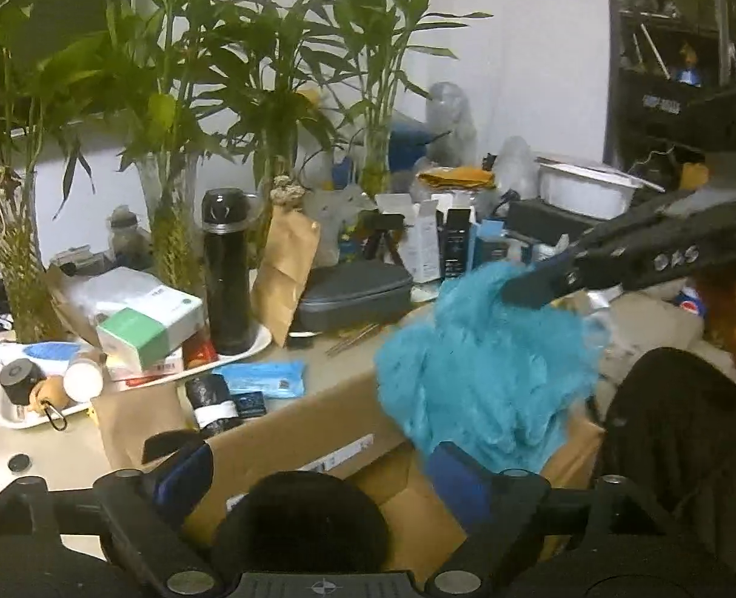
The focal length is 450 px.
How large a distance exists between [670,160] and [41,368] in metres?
1.584

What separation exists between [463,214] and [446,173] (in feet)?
0.893

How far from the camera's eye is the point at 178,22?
1.798 ft

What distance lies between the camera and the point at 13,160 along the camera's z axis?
467 mm

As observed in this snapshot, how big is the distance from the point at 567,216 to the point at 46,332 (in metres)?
0.948

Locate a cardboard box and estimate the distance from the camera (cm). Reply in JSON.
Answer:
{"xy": [327, 445], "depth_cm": 30.5}

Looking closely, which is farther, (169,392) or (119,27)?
(119,27)

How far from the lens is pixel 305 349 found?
0.678 meters

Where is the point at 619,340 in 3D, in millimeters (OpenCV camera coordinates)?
(446, 61, 703)

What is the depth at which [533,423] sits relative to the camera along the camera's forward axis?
0.659ft

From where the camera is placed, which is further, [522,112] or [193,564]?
[522,112]

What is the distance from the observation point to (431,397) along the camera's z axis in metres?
0.213

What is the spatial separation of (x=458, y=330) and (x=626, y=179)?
78.1 centimetres

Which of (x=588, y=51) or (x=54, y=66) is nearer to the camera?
(x=54, y=66)

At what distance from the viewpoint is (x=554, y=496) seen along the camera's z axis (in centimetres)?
8.9

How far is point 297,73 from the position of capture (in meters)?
0.776

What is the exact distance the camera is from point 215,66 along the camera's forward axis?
69.4 centimetres

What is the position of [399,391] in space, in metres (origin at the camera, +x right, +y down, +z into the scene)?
(0.016, 0.045, 0.216)
